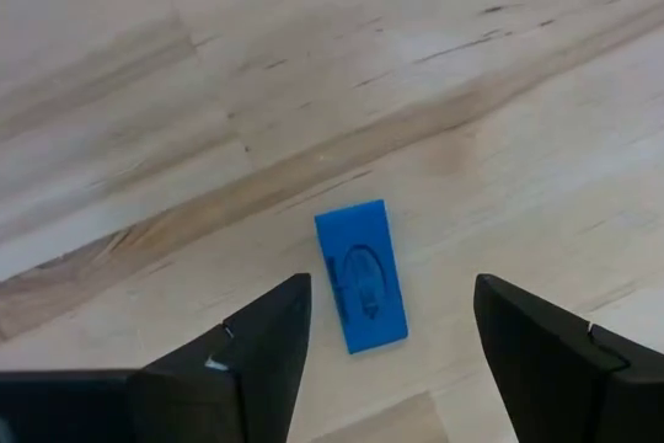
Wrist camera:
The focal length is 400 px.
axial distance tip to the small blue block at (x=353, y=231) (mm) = 8
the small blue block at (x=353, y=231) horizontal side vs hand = left
